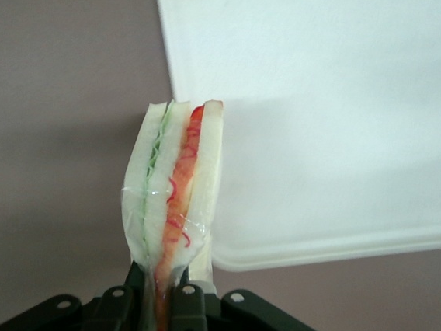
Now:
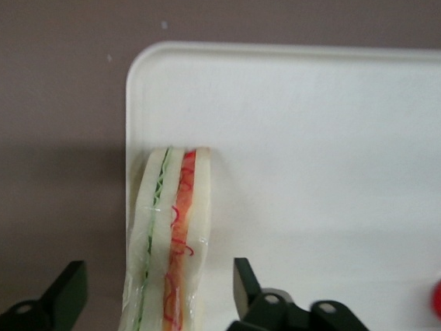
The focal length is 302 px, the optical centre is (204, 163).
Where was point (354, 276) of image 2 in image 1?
[414, 158]
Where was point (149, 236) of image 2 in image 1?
moved
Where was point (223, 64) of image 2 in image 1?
out of view
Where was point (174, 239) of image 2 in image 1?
moved
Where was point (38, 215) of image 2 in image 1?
[88, 149]
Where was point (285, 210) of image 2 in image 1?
[336, 100]
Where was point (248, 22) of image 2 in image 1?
out of view
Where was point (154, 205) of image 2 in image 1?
moved
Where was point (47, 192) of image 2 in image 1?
[92, 124]
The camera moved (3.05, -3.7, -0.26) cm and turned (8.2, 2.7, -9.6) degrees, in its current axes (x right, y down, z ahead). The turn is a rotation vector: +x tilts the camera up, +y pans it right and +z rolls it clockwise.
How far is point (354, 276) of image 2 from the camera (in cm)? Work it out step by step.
Match in image 1: (414, 158)
Lens distortion: small
Without the rotation = (414, 158) rotated by (-8.2, -2.7, 9.6) degrees = (391, 234)
Parallax in y = 234 - 276 = -42 px
Pixels from centre = 234 - 163 = 71 px
Depth = (focal length * move down - pixels from centre * move ahead) / parallax = (302 * (-3.7) - 71 * (-0.26)) / (-42) = (-1117.4 - (-18.46)) / (-42) = -1098.94 / (-42) = 26.2 cm
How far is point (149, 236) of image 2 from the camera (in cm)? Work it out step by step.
Match in image 1: it moved, so can't triangulate
Depth ~ 19.1 cm
